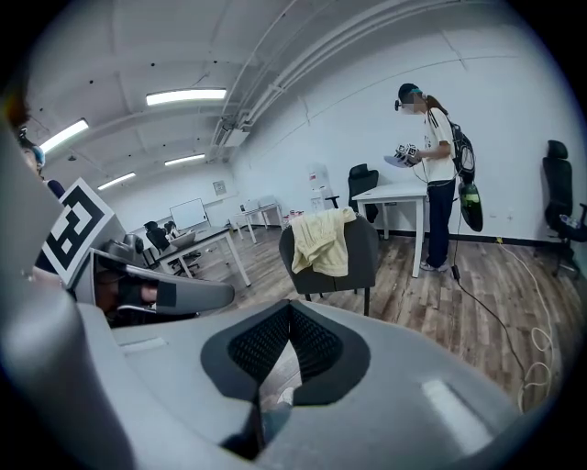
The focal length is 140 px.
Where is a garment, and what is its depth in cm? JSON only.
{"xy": [318, 234], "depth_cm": 40.6}
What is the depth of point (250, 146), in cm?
356.5
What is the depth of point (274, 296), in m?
1.291
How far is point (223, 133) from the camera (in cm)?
285.3
